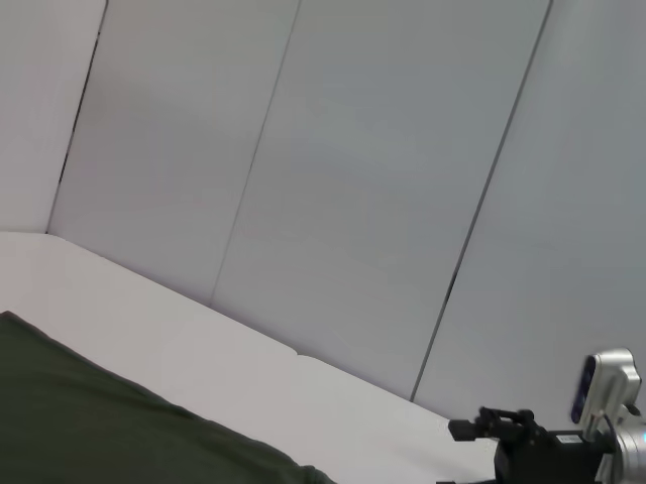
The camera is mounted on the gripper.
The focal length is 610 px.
The surface at (640, 111): less than 100 centimetres from camera? Answer in JSON. Answer: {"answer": true}
which is nearer, the surface at (529, 45) or the surface at (23, 67)
Answer in JSON. Answer: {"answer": "surface at (529, 45)"}
Please report the distance between the lens and the surface at (162, 274). Give it in cm. No need to be exact. Answer in JSON. Answer: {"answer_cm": 107}
What depth would a depth sensor at the camera report for the surface at (399, 15) (cm)? No need to be exact. Answer in JSON. Answer: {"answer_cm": 89}
What is the depth value of the surface at (522, 86) (cm)? No need to be exact. Answer in JSON. Answer: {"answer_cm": 83}
Find the depth of the surface at (15, 209). Give it in cm. No need to be exact. Answer in JSON. Answer: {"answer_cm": 108}
Find the real distance, not the image one, between the surface at (529, 45) and the surface at (522, 86). Give it in cm. No need to be exact. Answer in JSON. Answer: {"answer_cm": 5}
Judging from the image, how far is the surface at (399, 15) from the surface at (640, 111) (cm)? No need to be exact. Answer in JSON. Answer: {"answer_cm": 35}
